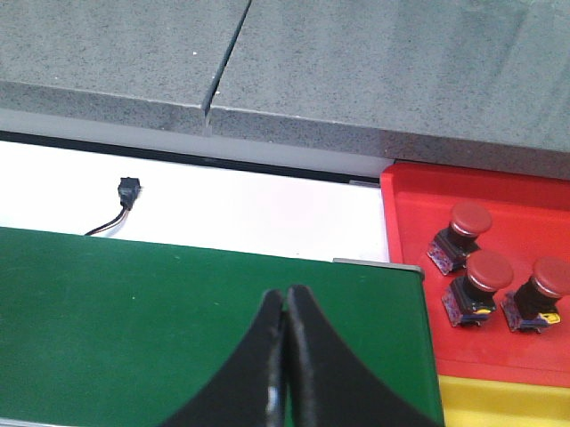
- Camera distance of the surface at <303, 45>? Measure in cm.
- 58.3 cm
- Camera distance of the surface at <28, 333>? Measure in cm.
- 31.3 cm
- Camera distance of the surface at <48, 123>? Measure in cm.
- 52.9 cm
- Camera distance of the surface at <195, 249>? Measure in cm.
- 37.1 cm
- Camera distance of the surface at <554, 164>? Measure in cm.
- 47.5 cm
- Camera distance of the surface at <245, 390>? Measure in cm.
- 6.9 cm
